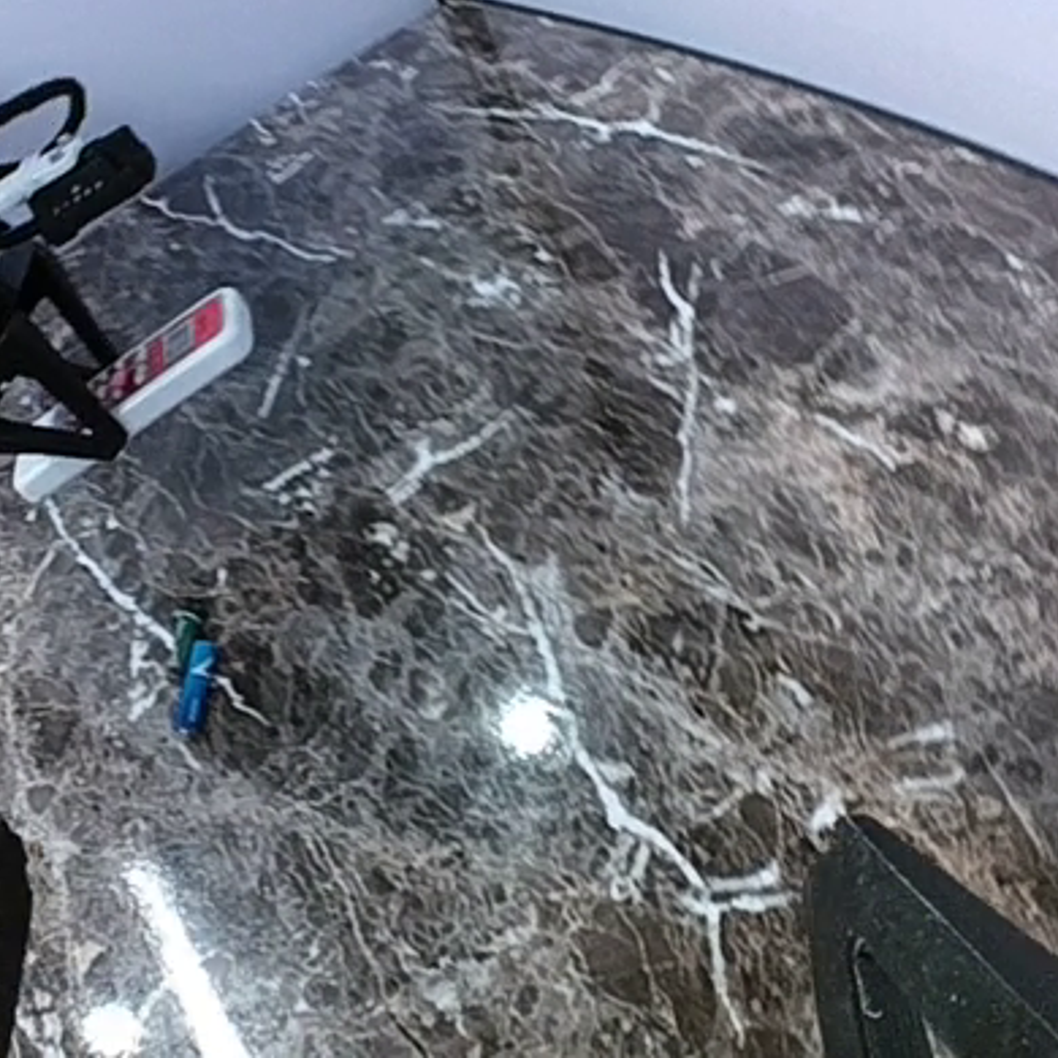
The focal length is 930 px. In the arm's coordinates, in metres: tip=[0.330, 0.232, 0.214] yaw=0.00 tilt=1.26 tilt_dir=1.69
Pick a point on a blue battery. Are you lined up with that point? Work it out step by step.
Blue battery: at (202, 665)
Spot straight below the gripper: (658, 1040)
Offset right in the picture ≈ -0.177 m
Offset up in the picture ≈ 0.167 m
Picture right, in the arm's axes = (cos(yaw), sin(yaw)) = (cos(0.00), sin(0.00)) = (1.000, 0.000)
Picture up, in the arm's axes = (-sin(yaw), cos(yaw)) = (0.000, 1.000)
Move = offset right · picture right + offset up · picture up = -0.177 · (1.000, 0.000) + 0.167 · (0.000, 1.000) = (-0.177, 0.167) m
New position = tip + move = (0.330, 0.232) + (-0.177, 0.167) = (0.153, 0.399) m
Distance to move = √((-0.177)² + 0.167²) = 0.243 m
Lined up (within 0.02 m)? 0.243 ≥ 0.02, so no
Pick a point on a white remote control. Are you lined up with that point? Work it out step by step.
White remote control: at (202, 345)
Spot straight below the gripper: (658, 1040)
Offset right in the picture ≈ -0.144 m
Offset up in the picture ≈ 0.270 m
Picture right, in the arm's axes = (cos(yaw), sin(yaw)) = (cos(0.00), sin(0.00)) = (1.000, 0.000)
Picture up, in the arm's axes = (-sin(yaw), cos(yaw)) = (0.000, 1.000)
Move = offset right · picture right + offset up · picture up = -0.144 · (1.000, 0.000) + 0.270 · (0.000, 1.000) = (-0.144, 0.270) m
New position = tip + move = (0.330, 0.232) + (-0.144, 0.270) = (0.186, 0.502) m
Distance to move = √((-0.144)² + 0.270²) = 0.306 m
Lined up (within 0.02 m)? 0.306 ≥ 0.02, so no
